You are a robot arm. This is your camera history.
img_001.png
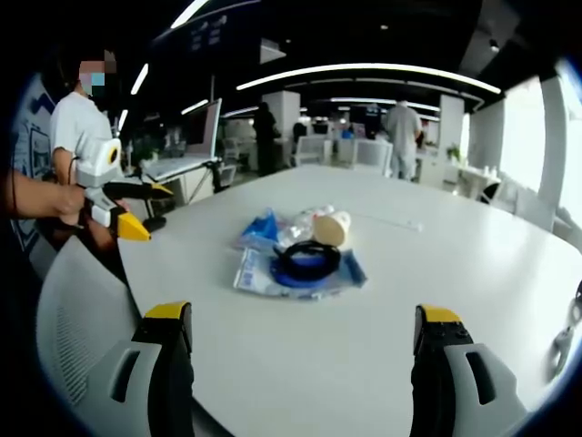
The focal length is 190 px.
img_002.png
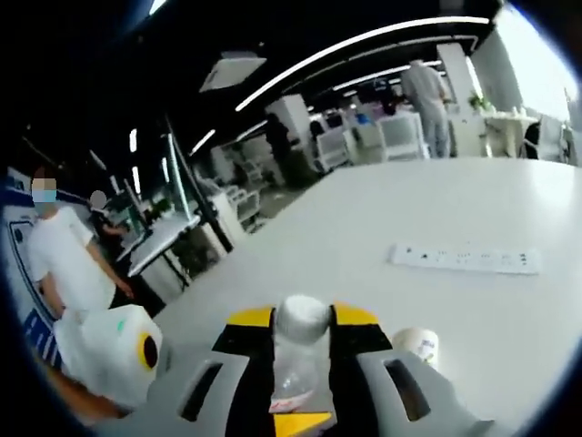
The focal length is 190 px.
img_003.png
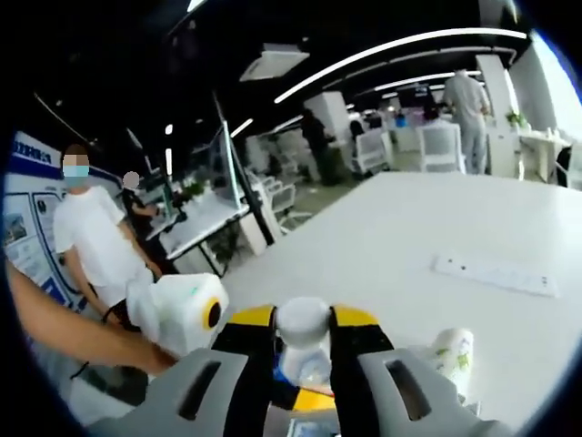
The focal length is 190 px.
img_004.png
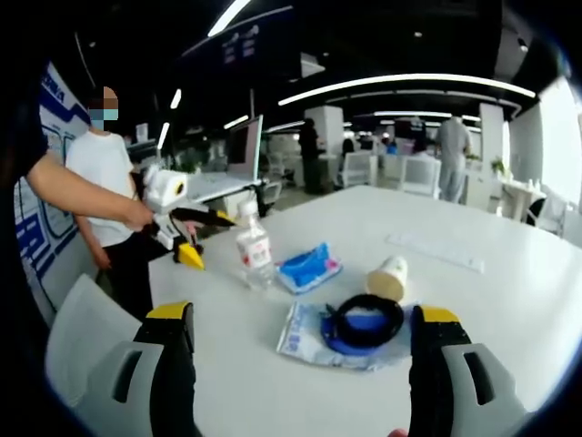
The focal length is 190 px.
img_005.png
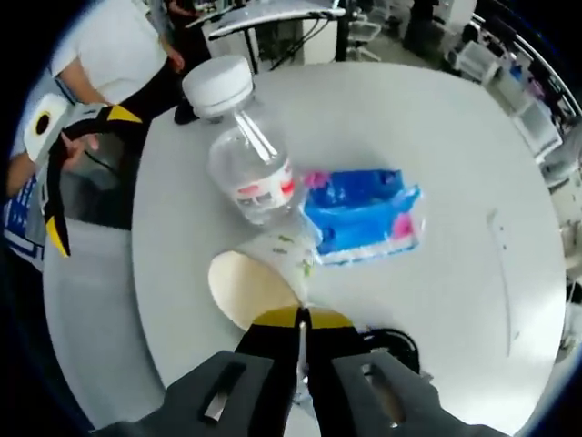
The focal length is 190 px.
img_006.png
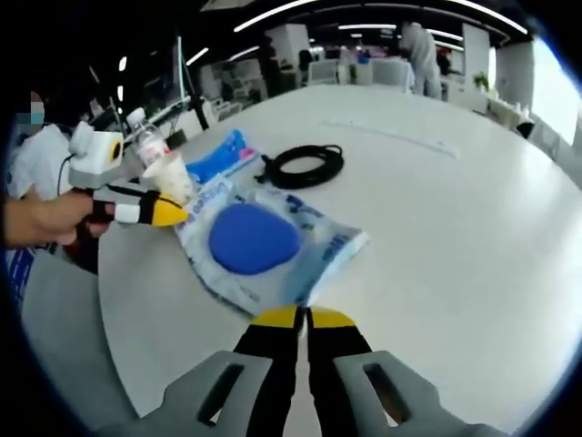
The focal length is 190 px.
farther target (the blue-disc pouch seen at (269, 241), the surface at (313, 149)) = The surface at (313, 149)
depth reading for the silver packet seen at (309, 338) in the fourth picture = 23.7 centimeters
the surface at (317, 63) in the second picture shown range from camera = 360.8 centimeters
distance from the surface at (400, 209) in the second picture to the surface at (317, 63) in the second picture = 506.8 centimeters
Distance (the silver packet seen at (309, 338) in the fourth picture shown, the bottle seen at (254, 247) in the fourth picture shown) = 17.1 centimeters
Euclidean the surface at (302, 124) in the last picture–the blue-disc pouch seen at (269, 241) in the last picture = 33.8 centimeters
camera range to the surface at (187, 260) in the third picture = 149.9 centimeters
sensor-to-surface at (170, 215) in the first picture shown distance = 55.3 centimeters
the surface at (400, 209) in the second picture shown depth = 42.2 centimeters
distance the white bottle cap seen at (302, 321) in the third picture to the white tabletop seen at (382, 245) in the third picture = 35.8 centimeters
